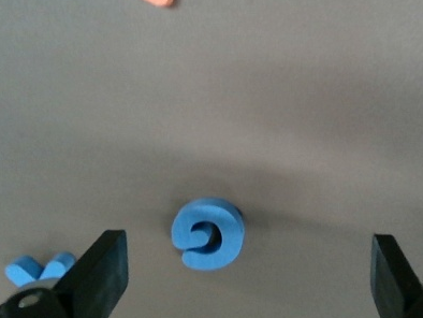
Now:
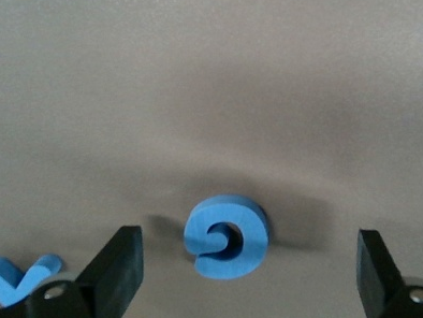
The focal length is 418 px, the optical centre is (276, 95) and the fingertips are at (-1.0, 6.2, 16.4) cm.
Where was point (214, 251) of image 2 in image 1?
[198, 246]
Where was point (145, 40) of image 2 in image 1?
[131, 68]
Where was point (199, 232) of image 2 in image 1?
[183, 230]
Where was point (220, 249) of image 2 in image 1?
[203, 245]
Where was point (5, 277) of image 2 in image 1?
[30, 272]
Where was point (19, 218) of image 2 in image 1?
[38, 222]
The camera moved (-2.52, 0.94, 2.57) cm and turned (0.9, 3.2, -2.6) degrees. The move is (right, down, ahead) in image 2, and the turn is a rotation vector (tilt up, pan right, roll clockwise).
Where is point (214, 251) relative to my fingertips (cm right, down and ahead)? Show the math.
In image 1: (198, 246)
Lens distortion: small
With the camera's turn undone = (198, 246) rotated by (-0.9, -3.2, 2.6) degrees = (166, 251)
Disparity in x = 166 - 214 = -48 px
Pixels from centre = 166 - 276 = -110 px
Depth = (focal length * move right - pixels from centre * move ahead) / disparity = (418 * (-2.52) - (-110) * 2.57) / (-48) = (-1053.36 - (-282.7)) / (-48) = -770.66 / (-48) = 16.1 cm
Right of the camera = (x - centre x) * depth / focal length = (214 - 276) * 16.1 / 418 = -2.4 cm
Down from the camera = (y - centre y) * depth / focal length = (251 - 95) * 16.1 / 418 = 6.0 cm
Offset = (right, down, depth) - fingertips = (-2.4, 6.0, 16.1) - (-1.0, 6.2, 16.4) = (-1.4, -0.2, -0.3) cm
Between the fingers? yes
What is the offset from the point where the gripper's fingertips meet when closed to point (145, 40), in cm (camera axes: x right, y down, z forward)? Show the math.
In image 1: (131, 68)
Lens distortion: small
With the camera's turn undone = (131, 68) rotated by (-0.9, -3.2, 2.6) degrees = (106, 67)
Disparity in x = 106 - 145 = -39 px
Pixels from centre = 106 - 276 = -170 px
Depth = (focal length * move right - pixels from centre * move ahead) / disparity = (418 * (-2.52) - (-170) * 2.57) / (-39) = (-1053.36 - (-436.9)) / (-39) = -616.46 / (-39) = 15.8 cm
Right of the camera = (x - centre x) * depth / focal length = (145 - 276) * 15.8 / 418 = -5.0 cm
Down from the camera = (y - centre y) * depth / focal length = (40 - 95) * 15.8 / 418 = -2.1 cm
Offset = (right, down, depth) - fingertips = (-5.0, -2.1, 15.8) - (-1.0, 6.2, 16.4) = (-4.0, -8.3, -0.6) cm
Between the fingers? no
